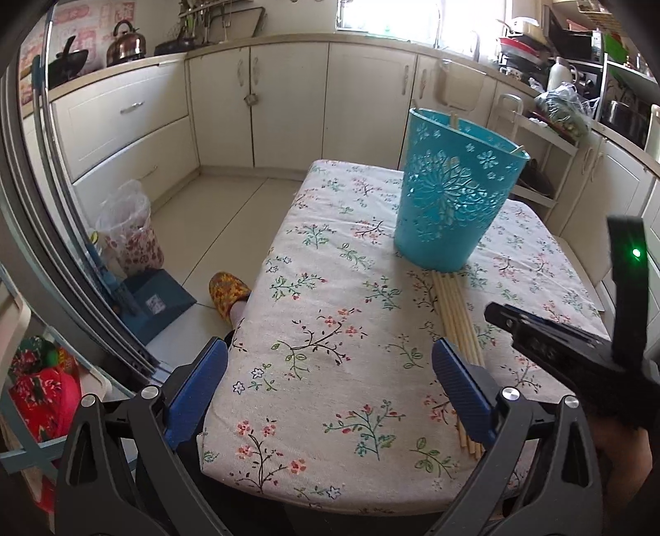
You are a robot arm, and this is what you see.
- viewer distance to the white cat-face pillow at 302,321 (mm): not in this picture
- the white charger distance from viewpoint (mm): no white charger in this image
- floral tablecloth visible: yes
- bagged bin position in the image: 128,231
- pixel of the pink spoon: not in the image
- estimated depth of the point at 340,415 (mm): 160
